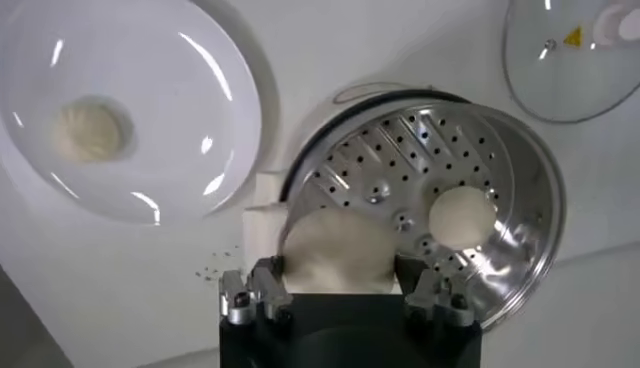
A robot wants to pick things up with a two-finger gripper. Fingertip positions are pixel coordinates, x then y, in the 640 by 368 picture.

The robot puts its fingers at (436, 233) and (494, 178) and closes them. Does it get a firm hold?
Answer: No

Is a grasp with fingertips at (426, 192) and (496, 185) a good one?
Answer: No

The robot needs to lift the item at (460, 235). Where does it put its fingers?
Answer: [[430, 242], [489, 190]]

